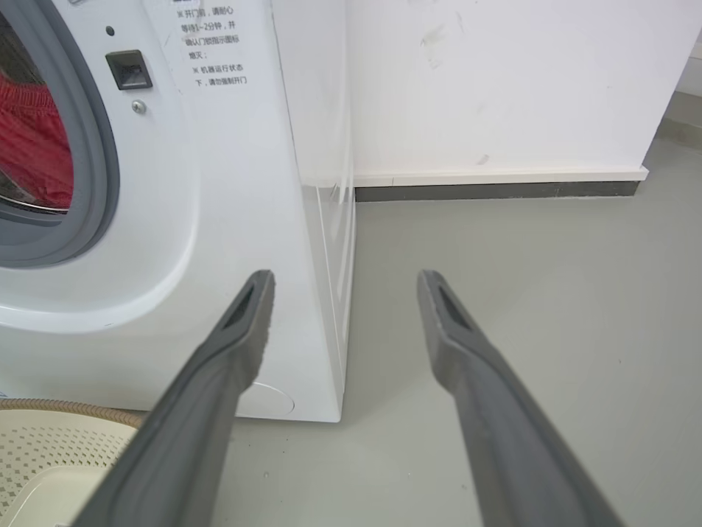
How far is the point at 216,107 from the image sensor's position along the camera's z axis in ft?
0.69

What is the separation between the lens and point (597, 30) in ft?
2.18

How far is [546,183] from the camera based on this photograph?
884 mm

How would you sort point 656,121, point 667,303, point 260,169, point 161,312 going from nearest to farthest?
point 260,169, point 161,312, point 667,303, point 656,121

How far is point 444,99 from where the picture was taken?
78.2 centimetres

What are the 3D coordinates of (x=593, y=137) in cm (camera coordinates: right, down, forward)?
(53.8, -28.0, 80.3)

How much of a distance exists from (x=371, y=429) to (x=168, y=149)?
456 millimetres

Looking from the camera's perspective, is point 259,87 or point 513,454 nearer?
point 513,454

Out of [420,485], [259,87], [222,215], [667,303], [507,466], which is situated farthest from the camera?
[667,303]

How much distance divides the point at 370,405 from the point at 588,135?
74.6 cm

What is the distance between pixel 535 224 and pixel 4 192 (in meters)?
0.95

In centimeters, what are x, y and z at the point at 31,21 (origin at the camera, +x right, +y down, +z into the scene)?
(-19.1, -14.5, 19.9)

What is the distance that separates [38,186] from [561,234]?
0.92 meters

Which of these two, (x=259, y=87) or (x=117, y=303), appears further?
(x=117, y=303)

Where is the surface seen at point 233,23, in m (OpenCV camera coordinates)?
(-0.061, -0.125, 0.182)

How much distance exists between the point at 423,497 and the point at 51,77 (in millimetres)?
562

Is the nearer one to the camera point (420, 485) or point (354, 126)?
point (420, 485)

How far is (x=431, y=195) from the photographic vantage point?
940 millimetres

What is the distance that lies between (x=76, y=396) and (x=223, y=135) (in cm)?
51.9

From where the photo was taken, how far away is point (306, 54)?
10.70 inches

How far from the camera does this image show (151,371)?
441 mm

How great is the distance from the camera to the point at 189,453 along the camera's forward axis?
0.06m

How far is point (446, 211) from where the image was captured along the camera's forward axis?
910 millimetres
